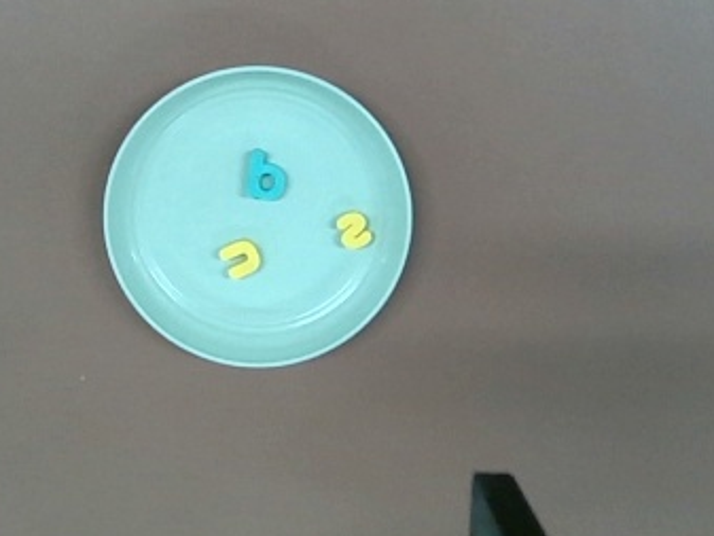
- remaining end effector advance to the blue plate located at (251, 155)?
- 38.3 centimetres more.
